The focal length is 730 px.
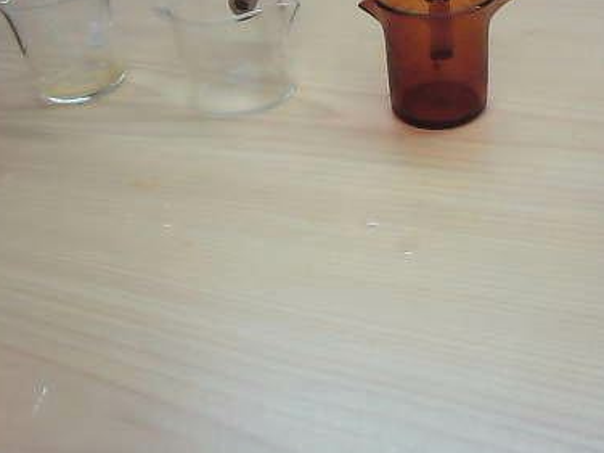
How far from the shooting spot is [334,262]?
294 mm

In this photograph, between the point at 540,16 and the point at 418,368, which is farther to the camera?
the point at 540,16

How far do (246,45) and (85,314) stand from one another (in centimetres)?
17.3

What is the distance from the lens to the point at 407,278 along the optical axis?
28.0 centimetres

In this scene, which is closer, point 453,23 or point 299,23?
point 453,23

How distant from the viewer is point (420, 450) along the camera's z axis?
22.2 centimetres

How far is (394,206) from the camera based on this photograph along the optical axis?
1.036 feet

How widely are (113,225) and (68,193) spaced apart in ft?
0.131

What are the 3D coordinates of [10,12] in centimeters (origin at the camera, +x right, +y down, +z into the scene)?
(-15.1, -11.2, 39.8)

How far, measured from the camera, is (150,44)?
18.98 inches

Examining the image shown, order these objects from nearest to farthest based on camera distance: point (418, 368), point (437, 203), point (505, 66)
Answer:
point (418, 368)
point (437, 203)
point (505, 66)

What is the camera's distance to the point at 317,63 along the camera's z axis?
43.1cm

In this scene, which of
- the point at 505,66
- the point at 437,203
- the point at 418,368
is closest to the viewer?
the point at 418,368

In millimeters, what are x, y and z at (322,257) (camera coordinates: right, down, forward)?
(8, 13, 298)

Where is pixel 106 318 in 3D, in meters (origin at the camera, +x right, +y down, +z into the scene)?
(-0.074, 0.035, 0.290)

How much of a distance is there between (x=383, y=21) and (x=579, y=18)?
0.531 ft

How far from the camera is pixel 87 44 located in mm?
428

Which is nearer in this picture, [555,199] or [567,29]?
[555,199]

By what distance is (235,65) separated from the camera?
40.2cm

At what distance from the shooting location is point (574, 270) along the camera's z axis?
0.884ft

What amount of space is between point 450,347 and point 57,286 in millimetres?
162

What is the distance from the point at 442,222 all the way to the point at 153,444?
0.465ft

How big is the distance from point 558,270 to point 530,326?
0.102ft
